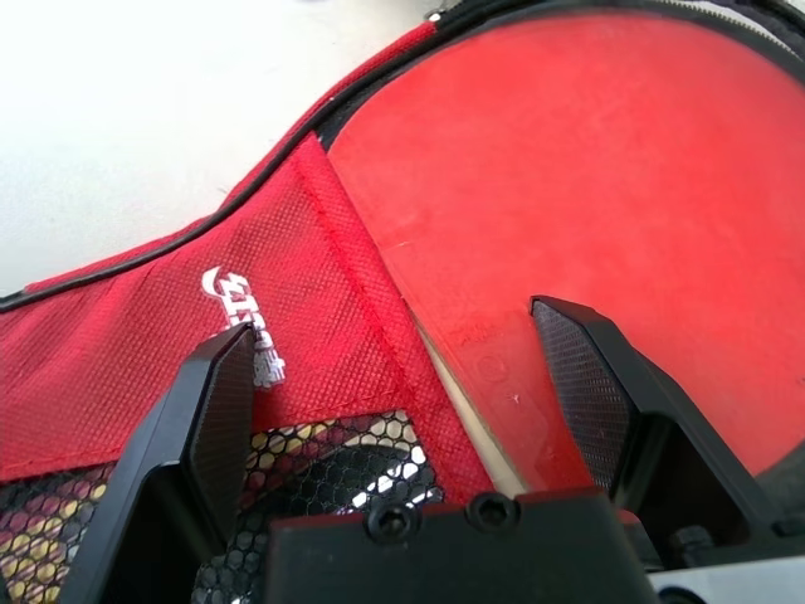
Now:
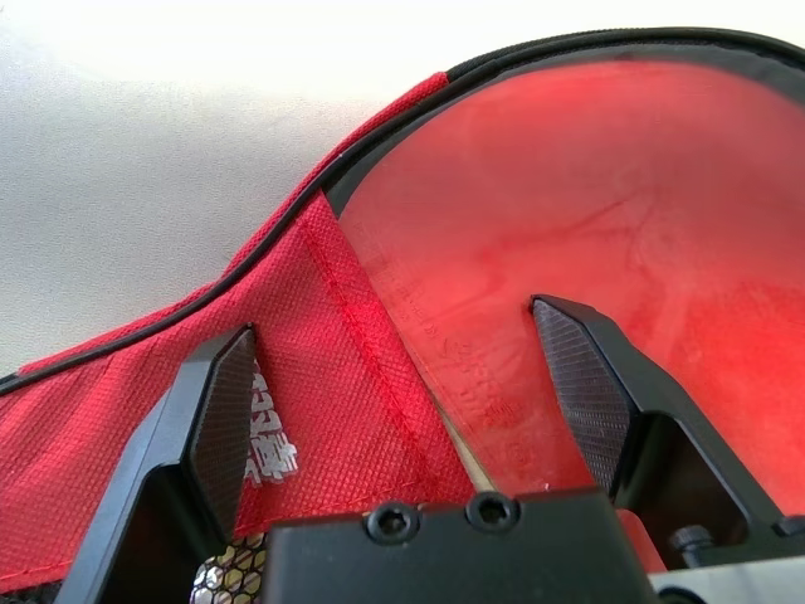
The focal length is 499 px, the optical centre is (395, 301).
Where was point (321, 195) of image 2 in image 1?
[312, 134]
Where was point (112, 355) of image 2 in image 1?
[114, 278]
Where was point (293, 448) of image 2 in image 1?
[282, 362]
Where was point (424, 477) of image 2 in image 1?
[402, 387]
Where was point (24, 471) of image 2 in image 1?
[30, 377]
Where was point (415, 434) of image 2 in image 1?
[395, 348]
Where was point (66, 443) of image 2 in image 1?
[69, 354]
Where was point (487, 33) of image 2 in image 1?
out of view
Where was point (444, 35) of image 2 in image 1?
out of view
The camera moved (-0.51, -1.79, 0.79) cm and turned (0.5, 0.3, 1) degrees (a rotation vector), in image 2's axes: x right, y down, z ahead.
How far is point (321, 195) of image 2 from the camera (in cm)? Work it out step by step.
Same point in image 1: (312, 134)
Lens distortion: small
Without the rotation = (312, 134) rotated by (-0.5, -0.3, -1) degrees = (307, 140)
Shift in y = 140 - 195 = -55 px
Pixels from centre = 140 - 301 = -161 px
Depth = (focal length * move down - pixels from centre * move ahead) / shift = (499 * (-1.79) - (-161) * 0.79) / (-55) = (-893.21 - (-127.19)) / (-55) = -766.02 / (-55) = 13.9 cm
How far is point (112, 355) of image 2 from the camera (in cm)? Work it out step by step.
Same point in image 1: (114, 278)
Lens distortion: small
Without the rotation = (114, 278) rotated by (-0.5, -0.3, -1) degrees = (110, 287)
Shift in y = 287 - 355 = -68 px
Pixels from centre = 287 - 301 = -14 px
Depth = (focal length * move down - pixels from centre * move ahead) / shift = (499 * (-1.79) - (-14) * 0.79) / (-68) = (-893.21 - (-11.06)) / (-68) = -882.15 / (-68) = 13.0 cm
